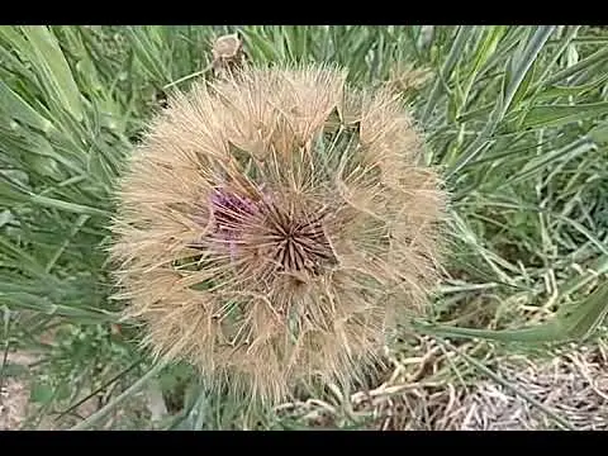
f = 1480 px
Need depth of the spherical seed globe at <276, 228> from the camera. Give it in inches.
around 15.8 inches

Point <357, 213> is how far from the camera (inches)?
around 16.0 inches

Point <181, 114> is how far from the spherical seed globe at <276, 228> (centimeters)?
around 4.7 centimeters

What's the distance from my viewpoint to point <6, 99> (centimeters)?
around 46.0 centimeters

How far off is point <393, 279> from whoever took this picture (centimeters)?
around 41.4 centimeters

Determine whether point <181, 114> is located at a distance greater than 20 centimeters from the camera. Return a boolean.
true

